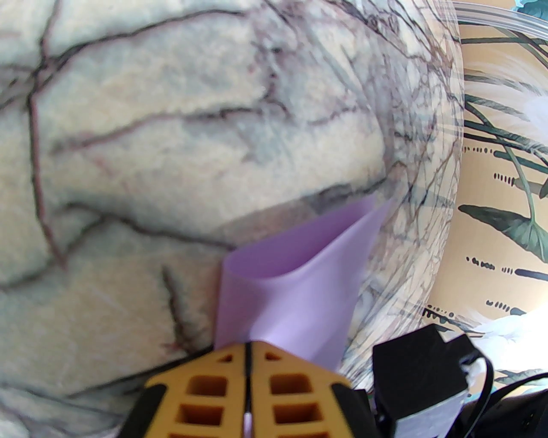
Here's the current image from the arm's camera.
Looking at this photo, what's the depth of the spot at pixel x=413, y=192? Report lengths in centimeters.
Approximately 18.6 cm.
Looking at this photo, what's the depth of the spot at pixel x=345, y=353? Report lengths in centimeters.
Approximately 17.6 cm.
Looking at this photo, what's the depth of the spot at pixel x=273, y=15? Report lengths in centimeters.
Approximately 6.5 cm.
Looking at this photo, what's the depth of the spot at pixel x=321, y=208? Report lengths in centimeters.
Approximately 10.1 cm.
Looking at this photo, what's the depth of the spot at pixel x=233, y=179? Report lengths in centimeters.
Approximately 7.1 cm.
